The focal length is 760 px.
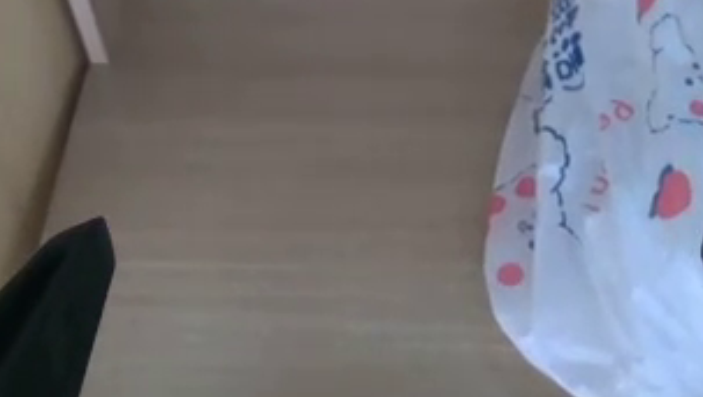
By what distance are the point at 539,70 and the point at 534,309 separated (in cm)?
21.7

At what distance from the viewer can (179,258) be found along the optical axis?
1.706ft

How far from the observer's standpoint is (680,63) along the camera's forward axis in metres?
0.44

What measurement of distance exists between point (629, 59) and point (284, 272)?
9.87 inches

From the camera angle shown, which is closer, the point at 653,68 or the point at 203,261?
the point at 653,68

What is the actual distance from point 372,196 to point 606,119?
17.3 centimetres

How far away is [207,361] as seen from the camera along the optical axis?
47.1 cm

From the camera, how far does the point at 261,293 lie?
1.655ft

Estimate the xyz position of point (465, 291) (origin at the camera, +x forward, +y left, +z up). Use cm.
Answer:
(51.2, -7.4, -6.3)

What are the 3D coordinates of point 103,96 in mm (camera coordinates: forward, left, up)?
(615, 197, 79)

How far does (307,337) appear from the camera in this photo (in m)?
0.48

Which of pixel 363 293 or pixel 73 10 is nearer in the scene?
pixel 363 293

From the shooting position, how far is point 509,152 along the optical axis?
55.6 cm

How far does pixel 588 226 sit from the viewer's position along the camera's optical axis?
1.497 ft

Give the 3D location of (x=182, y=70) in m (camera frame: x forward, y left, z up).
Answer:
(0.636, 0.139, 0.101)

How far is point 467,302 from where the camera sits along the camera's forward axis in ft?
1.66

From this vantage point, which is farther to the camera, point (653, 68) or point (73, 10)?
point (73, 10)

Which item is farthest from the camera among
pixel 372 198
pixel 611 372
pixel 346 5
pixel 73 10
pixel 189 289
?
pixel 346 5

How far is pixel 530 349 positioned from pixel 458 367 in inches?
1.94

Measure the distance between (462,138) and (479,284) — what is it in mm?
134

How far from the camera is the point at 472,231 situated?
545 mm

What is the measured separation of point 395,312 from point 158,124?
0.789ft

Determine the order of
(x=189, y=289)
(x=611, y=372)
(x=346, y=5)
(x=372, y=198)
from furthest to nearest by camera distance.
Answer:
(x=346, y=5), (x=372, y=198), (x=189, y=289), (x=611, y=372)
